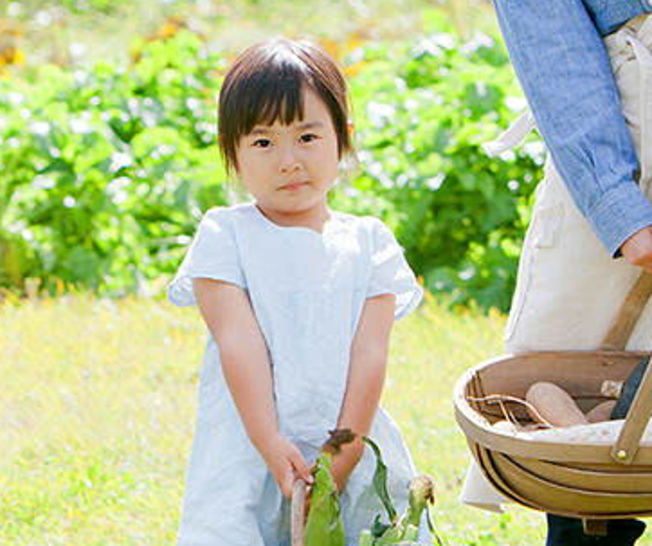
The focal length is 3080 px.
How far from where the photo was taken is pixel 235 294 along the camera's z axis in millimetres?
5659

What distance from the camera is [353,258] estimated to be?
5782 mm

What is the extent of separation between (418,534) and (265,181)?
27.9 inches

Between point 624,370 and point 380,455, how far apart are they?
47 centimetres

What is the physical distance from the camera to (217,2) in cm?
1824

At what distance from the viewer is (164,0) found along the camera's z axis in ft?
57.6

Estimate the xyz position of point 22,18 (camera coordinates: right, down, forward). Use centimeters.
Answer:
(-164, -137, 1656)

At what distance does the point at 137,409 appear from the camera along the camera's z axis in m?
9.39

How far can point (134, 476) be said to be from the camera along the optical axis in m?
8.53

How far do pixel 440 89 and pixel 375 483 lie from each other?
5.83 metres

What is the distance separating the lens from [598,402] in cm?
563

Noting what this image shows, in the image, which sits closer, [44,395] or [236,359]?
[236,359]

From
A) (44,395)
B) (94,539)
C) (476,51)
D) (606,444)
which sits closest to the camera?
(606,444)

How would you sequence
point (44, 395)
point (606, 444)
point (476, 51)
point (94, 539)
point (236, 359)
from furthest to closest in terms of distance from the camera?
point (476, 51), point (44, 395), point (94, 539), point (236, 359), point (606, 444)

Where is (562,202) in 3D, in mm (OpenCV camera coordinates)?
(439, -130, 5692)

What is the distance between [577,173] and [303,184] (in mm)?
594

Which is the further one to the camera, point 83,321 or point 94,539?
point 83,321

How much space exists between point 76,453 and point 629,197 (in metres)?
3.82

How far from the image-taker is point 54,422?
30.3ft

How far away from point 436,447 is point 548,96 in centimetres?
341

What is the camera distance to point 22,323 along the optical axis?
35.2ft

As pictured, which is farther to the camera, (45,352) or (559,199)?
(45,352)

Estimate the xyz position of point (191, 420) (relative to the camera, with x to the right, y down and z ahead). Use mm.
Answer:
(-400, 440, 9184)
